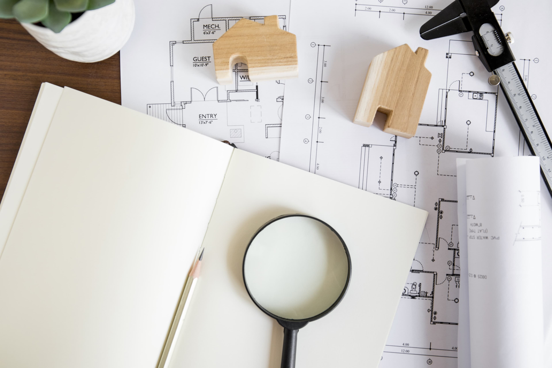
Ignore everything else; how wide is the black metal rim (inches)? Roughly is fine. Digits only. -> 3
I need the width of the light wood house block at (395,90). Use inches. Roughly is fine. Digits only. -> 2
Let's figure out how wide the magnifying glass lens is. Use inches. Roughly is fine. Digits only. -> 3
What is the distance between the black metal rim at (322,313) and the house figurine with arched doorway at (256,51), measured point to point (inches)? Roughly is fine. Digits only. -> 8
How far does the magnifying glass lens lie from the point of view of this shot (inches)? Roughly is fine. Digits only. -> 11
